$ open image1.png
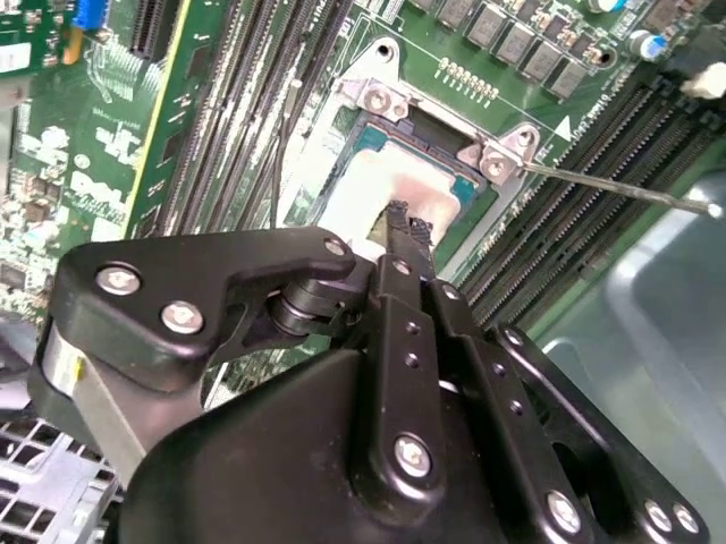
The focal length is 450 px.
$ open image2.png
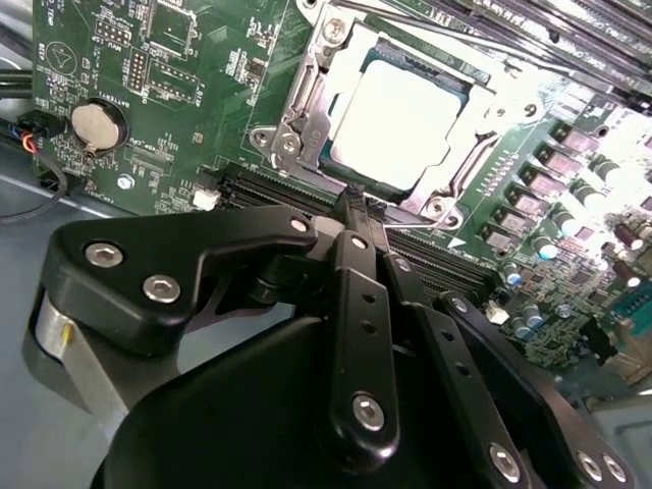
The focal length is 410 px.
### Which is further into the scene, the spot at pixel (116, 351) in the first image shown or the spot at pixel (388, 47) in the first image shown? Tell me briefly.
I think the spot at pixel (388, 47) in the first image shown.

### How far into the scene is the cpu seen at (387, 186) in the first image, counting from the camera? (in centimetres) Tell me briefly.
15.9 cm, roughly.

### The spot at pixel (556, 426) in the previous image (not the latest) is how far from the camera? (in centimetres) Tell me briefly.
Depth: 10.2 cm.

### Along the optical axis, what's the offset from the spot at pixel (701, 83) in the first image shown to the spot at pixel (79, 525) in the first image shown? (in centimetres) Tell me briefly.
The spot at pixel (79, 525) in the first image shown sits 9.5 cm further back.

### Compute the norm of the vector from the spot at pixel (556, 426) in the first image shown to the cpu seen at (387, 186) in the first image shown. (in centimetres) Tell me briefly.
Close to 9.4 cm.

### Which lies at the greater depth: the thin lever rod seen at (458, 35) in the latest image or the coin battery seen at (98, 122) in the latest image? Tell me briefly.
My answer is the coin battery.

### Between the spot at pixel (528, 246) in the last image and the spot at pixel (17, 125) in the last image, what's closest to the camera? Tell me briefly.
Looks like the spot at pixel (17, 125) in the last image.

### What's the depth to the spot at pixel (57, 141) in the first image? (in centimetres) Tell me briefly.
It's 16.4 cm away.

